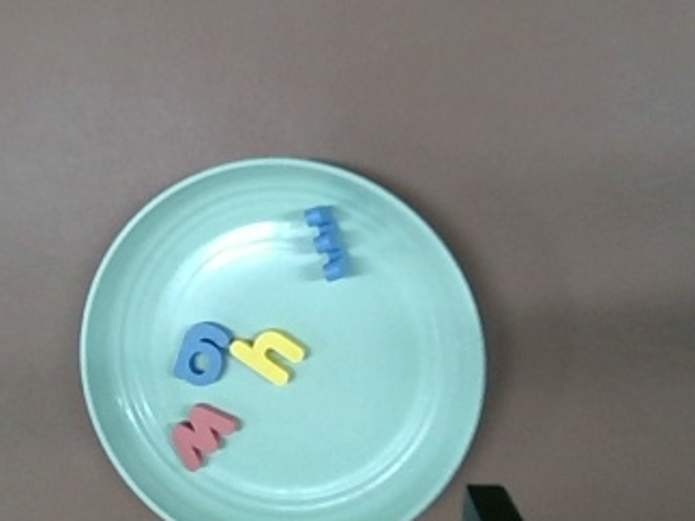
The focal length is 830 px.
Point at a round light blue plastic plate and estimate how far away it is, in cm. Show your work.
Pixel: (337, 457)
Opposite edges: (82, 360), (483, 360)
Span in the image = 483 - 82 = 401 px
Real span: about 19.8 cm
Distance = focal length * real span / span in the image = 830 * 19.8 / 401 = 41.0 cm
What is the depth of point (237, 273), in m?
0.427
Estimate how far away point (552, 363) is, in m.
0.410
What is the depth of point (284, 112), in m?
0.425
